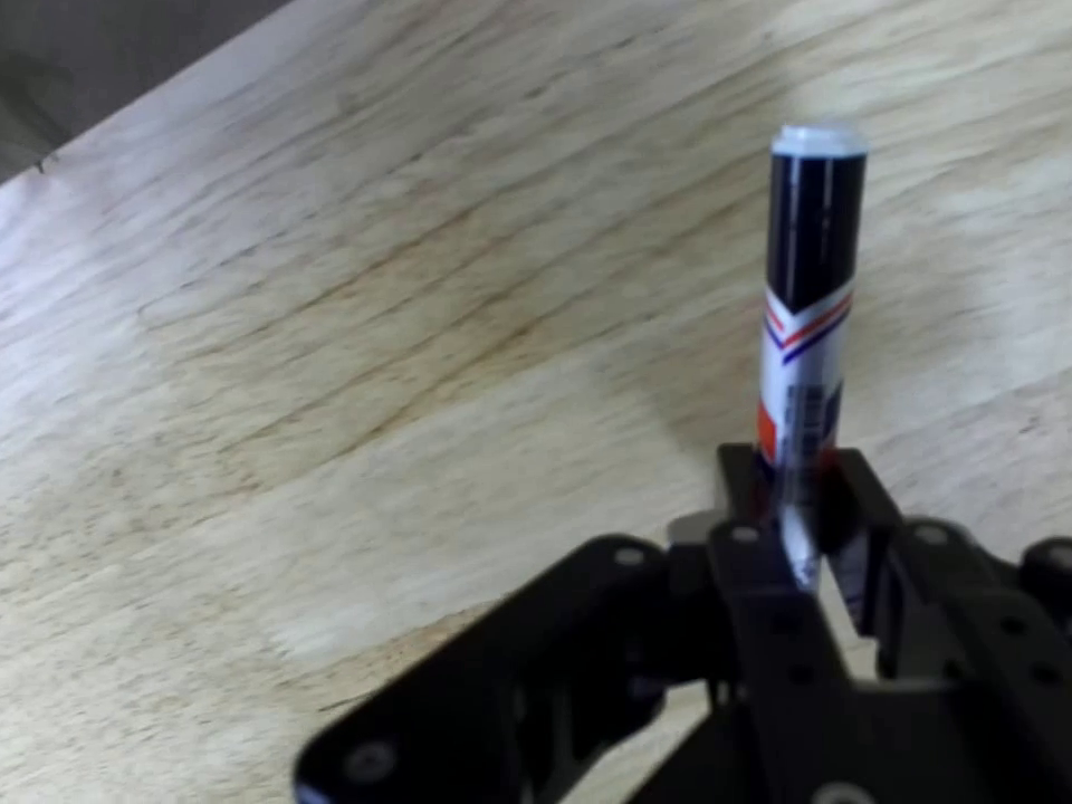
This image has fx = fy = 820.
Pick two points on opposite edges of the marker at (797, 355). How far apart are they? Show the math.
Actual span ≈ 1.4 cm
Edge pixels: (761, 353), (841, 358)
Span in the image = √((841 − 761)² + (358 − 353)²) = 80 px
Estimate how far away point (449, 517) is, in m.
0.204
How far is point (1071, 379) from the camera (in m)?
0.182
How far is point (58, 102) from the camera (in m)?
0.933
